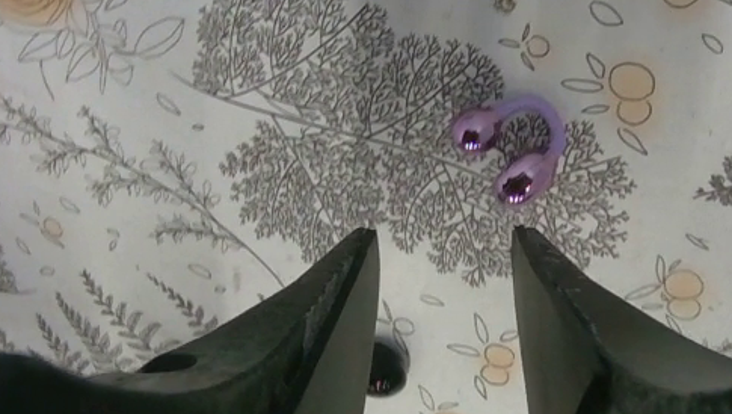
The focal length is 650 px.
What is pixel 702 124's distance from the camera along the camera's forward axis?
151 mm

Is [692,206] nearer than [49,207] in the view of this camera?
Yes

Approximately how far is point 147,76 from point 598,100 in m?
0.132

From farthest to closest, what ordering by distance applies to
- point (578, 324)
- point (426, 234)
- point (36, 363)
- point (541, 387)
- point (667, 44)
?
point (426, 234) → point (667, 44) → point (541, 387) → point (578, 324) → point (36, 363)

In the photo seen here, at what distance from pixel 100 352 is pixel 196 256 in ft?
0.241

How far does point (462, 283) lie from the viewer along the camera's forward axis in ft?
0.647

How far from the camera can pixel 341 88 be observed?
182mm

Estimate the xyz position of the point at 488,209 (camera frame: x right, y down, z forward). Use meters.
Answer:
(0.035, 0.001, 0.182)

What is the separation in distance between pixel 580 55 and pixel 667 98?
24 millimetres

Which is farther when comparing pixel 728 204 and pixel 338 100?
pixel 338 100

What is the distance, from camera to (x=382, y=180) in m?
0.191

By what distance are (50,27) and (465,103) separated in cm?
13.0

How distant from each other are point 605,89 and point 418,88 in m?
0.049

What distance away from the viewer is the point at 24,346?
11.29 inches

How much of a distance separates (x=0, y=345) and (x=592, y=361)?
11.09 inches

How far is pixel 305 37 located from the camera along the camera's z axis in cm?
17.8

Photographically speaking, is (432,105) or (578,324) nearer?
(578,324)

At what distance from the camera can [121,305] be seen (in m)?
0.255

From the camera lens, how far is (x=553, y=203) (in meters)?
0.175

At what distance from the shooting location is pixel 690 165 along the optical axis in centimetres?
15.6

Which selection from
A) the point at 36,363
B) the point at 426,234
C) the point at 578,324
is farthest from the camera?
the point at 426,234

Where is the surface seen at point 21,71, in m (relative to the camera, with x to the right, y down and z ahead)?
(-0.109, -0.044, 0.220)

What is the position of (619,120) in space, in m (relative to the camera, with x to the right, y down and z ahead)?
(0.064, -0.022, 0.158)
